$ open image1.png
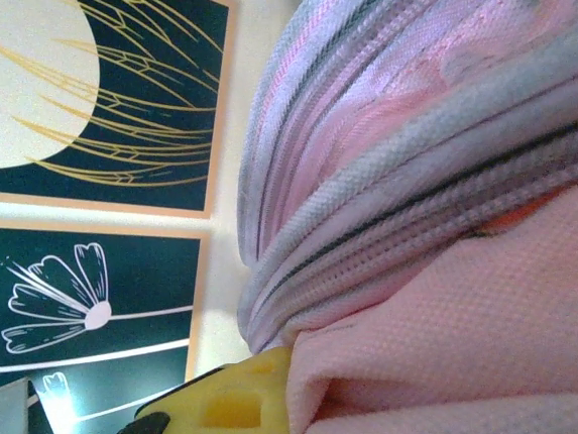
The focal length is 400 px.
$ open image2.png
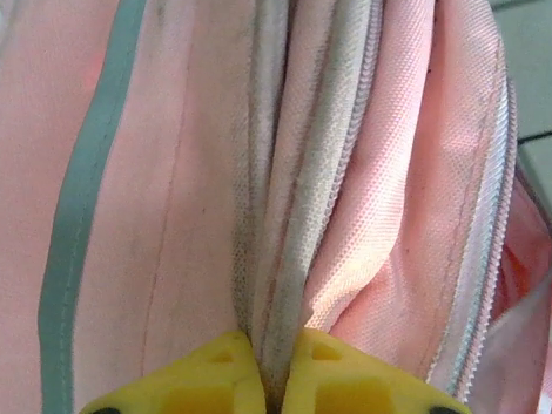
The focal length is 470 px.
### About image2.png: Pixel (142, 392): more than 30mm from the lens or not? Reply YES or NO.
YES

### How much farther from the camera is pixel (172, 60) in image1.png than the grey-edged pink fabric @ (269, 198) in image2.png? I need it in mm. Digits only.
463

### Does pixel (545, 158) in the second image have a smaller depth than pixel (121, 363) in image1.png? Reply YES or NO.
YES

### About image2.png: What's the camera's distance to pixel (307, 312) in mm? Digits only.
89

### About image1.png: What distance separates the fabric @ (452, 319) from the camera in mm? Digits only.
54

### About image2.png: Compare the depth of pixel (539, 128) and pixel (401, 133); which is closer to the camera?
pixel (401, 133)

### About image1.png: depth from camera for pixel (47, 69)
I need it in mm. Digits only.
484

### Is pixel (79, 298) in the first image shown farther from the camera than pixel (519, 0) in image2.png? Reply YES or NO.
YES

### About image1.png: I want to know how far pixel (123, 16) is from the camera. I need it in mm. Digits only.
520

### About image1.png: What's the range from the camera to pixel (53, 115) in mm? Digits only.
493

